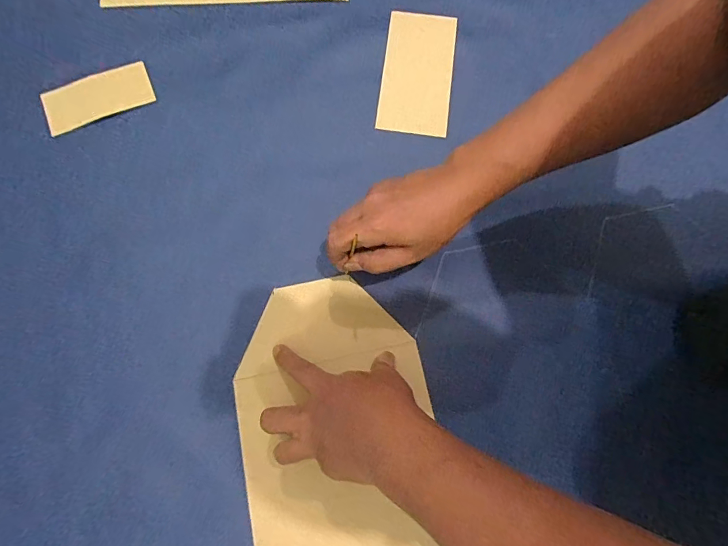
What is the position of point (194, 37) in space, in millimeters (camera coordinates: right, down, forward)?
(-204, -283, 489)

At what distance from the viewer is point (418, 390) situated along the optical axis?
1.273 feet

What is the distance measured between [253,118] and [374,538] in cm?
44.6

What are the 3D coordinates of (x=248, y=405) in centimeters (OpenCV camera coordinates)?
(-10.9, 12.5, 38.4)

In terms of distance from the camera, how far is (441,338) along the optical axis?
0.406 metres

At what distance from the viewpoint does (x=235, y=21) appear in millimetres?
494

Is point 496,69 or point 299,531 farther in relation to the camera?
point 496,69

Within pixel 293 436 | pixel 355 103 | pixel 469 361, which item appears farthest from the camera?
pixel 355 103

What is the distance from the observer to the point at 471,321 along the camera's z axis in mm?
410

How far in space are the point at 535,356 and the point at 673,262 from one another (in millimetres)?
181

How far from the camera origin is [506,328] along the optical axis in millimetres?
410

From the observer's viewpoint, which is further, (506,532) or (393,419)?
(393,419)

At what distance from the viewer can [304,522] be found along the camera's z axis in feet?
1.174

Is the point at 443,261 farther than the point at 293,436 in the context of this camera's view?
Yes

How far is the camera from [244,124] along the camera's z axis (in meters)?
0.467

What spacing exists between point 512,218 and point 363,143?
18.6cm

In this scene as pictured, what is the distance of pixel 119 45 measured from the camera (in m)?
0.487

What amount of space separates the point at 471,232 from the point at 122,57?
45.8 cm

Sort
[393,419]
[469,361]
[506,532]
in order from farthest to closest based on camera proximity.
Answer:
[469,361]
[393,419]
[506,532]

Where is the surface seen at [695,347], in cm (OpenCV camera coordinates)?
(33.4, 7.5, 41.0)

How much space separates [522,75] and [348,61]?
210 millimetres

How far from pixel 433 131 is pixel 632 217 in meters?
0.236

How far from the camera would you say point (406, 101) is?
473mm
